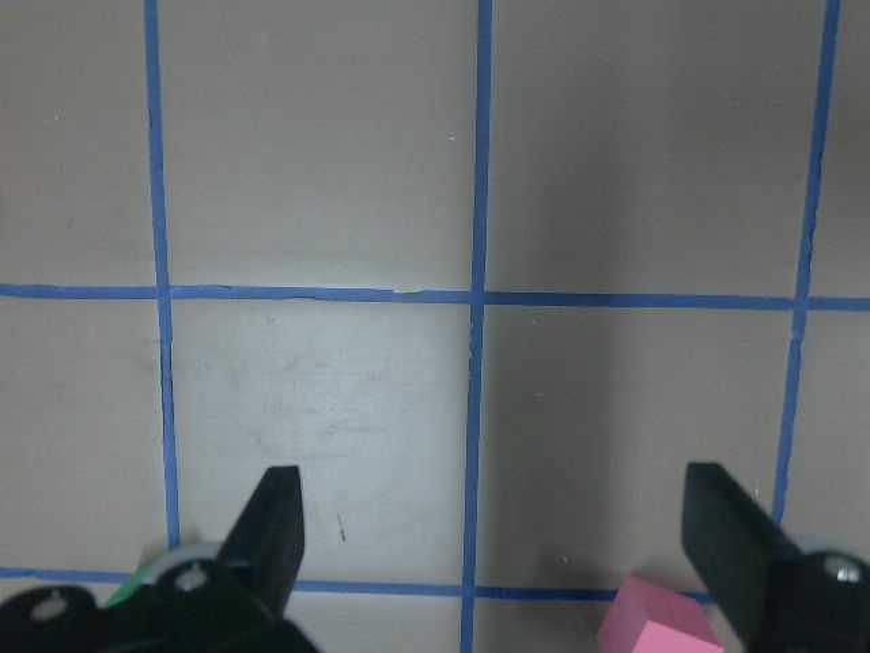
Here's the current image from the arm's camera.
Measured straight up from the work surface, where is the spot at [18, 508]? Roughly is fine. 0in
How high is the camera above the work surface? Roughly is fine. 19in
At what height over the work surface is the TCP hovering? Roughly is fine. 13in
